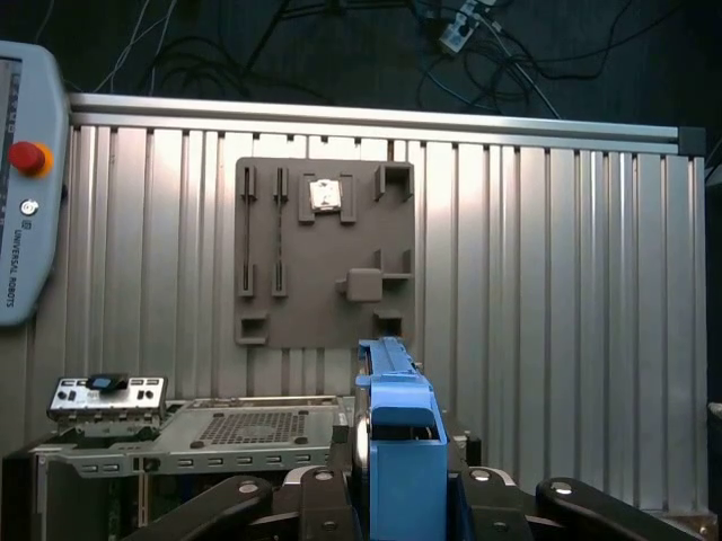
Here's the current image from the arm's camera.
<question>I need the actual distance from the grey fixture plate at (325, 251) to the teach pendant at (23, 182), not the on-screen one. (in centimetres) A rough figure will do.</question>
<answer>32 centimetres.</answer>
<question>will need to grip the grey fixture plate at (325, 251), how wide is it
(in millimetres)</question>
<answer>202 millimetres.</answer>
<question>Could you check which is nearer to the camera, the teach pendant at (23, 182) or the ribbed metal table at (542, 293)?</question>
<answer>The teach pendant.</answer>
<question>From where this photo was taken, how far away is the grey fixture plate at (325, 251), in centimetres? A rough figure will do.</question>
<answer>52 centimetres.</answer>
